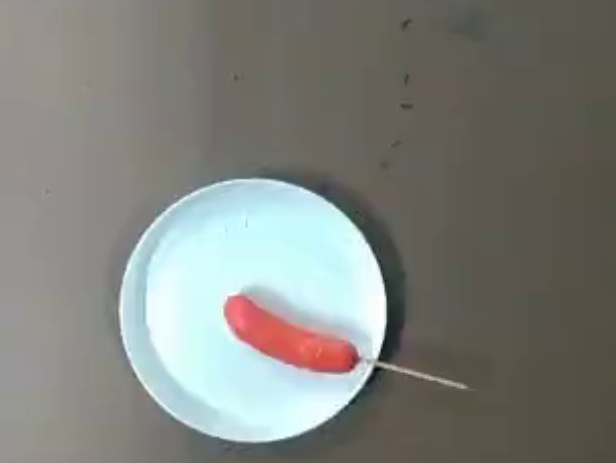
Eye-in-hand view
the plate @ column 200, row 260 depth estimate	0.544 metres.
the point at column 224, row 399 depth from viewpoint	0.551 metres.
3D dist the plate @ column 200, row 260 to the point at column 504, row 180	0.219 metres.
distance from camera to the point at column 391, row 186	0.555 metres.
